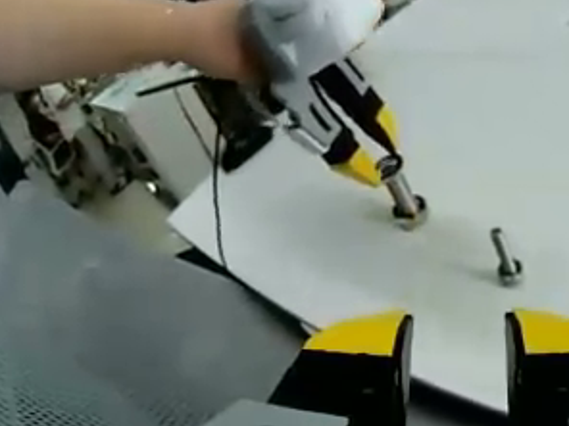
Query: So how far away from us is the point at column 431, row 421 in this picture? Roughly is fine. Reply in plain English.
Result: The point at column 431, row 421 sits about 250mm away.
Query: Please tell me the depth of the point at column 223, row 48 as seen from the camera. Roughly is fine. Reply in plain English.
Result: That's 273mm.
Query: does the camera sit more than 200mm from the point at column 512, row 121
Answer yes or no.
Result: Yes
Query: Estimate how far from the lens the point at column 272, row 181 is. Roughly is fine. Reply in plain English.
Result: Close to 603mm.
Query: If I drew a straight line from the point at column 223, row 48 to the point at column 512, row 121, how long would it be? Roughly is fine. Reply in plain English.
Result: 335mm or so.
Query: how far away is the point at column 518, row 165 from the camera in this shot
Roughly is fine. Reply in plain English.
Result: It's roughly 355mm from the lens.
